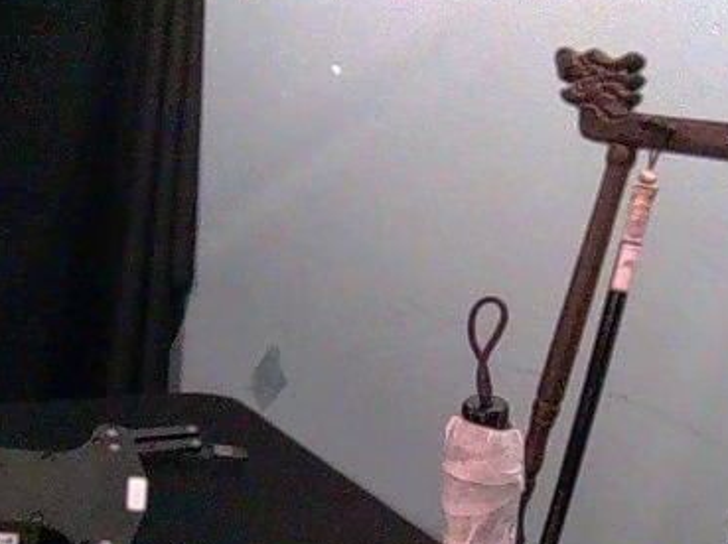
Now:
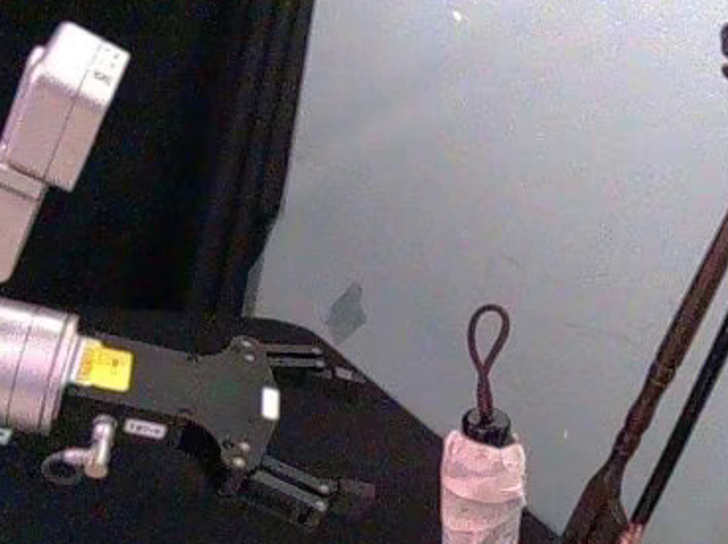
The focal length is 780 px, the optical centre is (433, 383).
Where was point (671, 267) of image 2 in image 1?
hidden
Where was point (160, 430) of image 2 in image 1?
[13, 539]
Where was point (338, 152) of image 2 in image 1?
[241, 217]
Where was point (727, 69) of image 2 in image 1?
[565, 94]
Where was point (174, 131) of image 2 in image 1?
[74, 214]
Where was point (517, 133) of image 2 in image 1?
[407, 178]
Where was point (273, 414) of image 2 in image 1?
[139, 505]
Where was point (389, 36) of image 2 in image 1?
[276, 97]
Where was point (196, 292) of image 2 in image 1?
[116, 374]
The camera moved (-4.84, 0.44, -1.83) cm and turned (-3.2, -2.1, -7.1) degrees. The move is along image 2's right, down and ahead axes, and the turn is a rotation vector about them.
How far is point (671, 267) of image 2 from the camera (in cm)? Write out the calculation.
Match in image 1: hidden, so can't triangulate
Depth by eye ≈ 56.8 cm
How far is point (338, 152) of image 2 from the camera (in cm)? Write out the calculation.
Match in image 1: (241, 217)
Lens distortion: small
With the camera's turn undone = (241, 217) rotated by (3.2, 2.1, 7.1) degrees = (293, 151)
Shift in x = 293 - 338 = -45 px
Pixels from centre = 293 - 433 = -140 px
Depth = (focal length · move right - pixels from centre · move ahead) / shift = (780 · (-4.84) - (-140) · (-1.83)) / (-45) = (-3775.2 - 256.2) / (-45) = -4031.4 / (-45) = 89.6 cm
